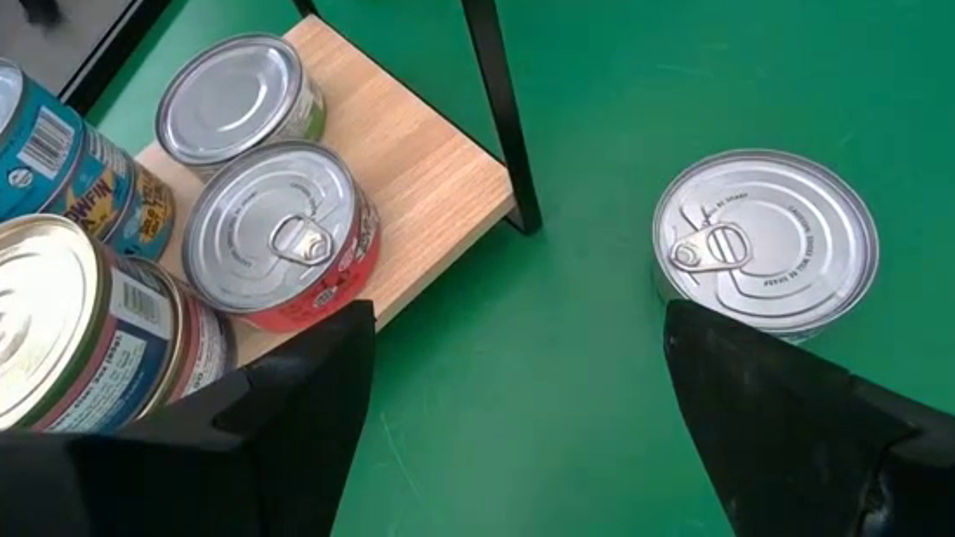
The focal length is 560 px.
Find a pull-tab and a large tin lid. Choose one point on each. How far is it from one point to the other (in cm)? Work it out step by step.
Pull-tab: pixel (308, 251), depth: about 24.0 cm
Large tin lid: pixel (764, 225), depth: about 24.0 cm
Offset in the image plane: about 19.6 cm
Depth offset = 24.0 - 24.0 = 0.0 cm
Distance = sqrt(offset in the image plane^2 + depth offset^2) = sqrt(19.6^2 + 0.0^2) = 19.6 cm
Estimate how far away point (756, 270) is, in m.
0.233
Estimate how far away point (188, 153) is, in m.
0.285
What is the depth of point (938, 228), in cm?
25.2
